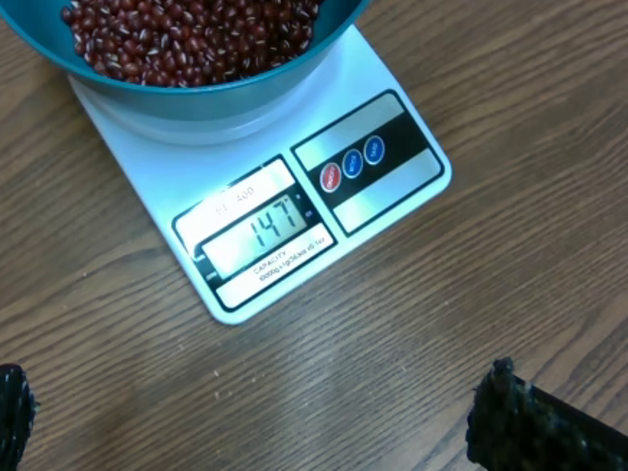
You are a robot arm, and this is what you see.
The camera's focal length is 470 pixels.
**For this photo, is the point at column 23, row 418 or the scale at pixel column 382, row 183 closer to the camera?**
point at column 23, row 418

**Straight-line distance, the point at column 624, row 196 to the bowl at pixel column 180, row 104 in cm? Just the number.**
26.1

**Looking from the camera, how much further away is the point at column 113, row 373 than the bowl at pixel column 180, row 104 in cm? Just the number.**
5.4

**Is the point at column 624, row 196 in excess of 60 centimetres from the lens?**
No.

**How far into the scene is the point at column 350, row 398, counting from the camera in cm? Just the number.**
24.6

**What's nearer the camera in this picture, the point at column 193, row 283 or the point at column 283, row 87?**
point at column 283, row 87

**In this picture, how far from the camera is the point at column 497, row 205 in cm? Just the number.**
28.0

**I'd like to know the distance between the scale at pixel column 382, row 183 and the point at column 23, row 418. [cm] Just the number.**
20.1

